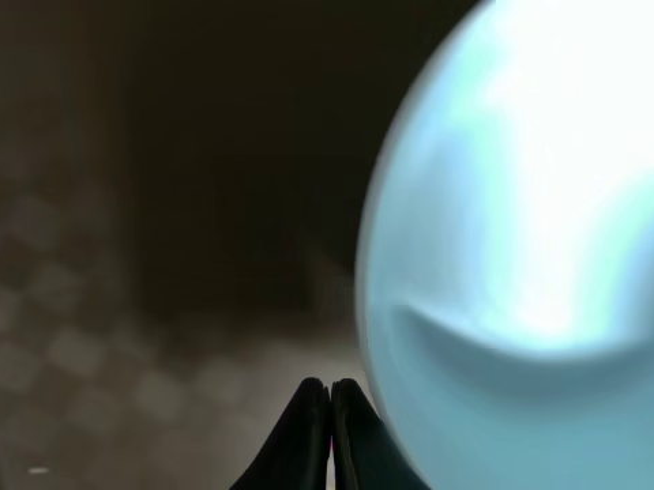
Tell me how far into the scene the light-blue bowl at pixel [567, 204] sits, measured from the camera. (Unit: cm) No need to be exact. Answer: 13 cm.
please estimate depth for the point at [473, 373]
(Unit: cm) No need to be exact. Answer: 13 cm.
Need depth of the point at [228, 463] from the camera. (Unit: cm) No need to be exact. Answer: 12 cm.
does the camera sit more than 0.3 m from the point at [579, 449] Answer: Nope.
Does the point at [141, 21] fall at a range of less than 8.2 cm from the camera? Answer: Nope.
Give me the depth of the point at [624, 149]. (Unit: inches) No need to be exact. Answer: 5 in.
